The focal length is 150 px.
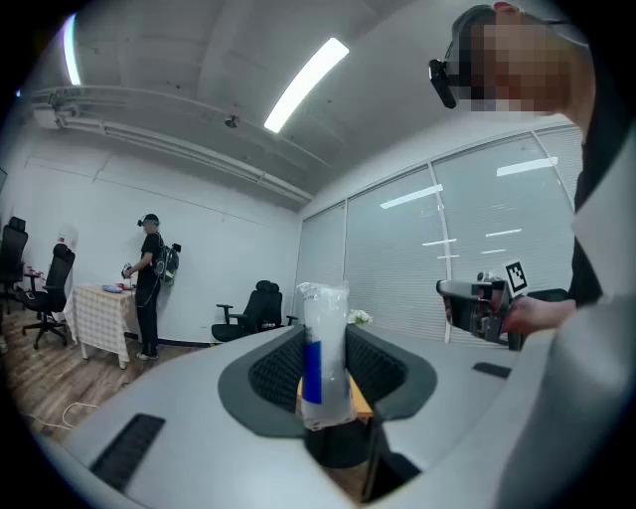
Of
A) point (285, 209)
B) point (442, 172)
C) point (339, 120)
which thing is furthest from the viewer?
point (285, 209)

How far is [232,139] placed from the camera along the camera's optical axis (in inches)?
81.14

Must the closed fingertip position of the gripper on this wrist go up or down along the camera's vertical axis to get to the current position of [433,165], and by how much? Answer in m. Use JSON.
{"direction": "up", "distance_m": 0.898}

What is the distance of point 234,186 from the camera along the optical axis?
90.96 inches

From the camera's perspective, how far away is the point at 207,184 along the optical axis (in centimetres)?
201.4

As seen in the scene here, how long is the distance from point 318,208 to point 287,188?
620mm

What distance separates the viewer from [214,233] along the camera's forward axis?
6.682ft

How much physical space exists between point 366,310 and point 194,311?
2.30 meters

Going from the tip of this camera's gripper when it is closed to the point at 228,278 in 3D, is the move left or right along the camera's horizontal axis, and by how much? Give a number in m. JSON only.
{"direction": "left", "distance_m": 1.413}

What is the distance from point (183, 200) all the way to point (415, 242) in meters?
3.08

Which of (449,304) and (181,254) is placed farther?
(181,254)

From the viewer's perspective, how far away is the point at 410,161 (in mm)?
1321

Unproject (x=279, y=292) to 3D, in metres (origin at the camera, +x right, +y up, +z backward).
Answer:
(-0.696, -0.688, -2.512)

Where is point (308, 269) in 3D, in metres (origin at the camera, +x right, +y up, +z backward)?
(-0.176, -0.261, -2.327)

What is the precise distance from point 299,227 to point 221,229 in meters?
1.38

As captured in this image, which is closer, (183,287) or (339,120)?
(183,287)

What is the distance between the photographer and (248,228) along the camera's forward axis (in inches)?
94.46

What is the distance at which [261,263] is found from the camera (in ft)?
8.03

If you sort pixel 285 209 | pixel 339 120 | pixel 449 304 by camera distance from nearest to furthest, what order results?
pixel 449 304 → pixel 339 120 → pixel 285 209

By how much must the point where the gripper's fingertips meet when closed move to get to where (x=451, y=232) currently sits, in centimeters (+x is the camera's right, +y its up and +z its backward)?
(102.7, 22.0, -84.0)

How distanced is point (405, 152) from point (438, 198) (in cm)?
74.7

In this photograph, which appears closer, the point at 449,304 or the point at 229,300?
the point at 449,304

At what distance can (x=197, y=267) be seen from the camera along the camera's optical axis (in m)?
1.82

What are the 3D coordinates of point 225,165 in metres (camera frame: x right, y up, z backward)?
(-1.412, 1.312, -1.833)

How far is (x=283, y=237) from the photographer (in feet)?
9.14

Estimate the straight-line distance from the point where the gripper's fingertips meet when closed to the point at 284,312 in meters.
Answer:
2.73

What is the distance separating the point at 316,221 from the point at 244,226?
1.22 m
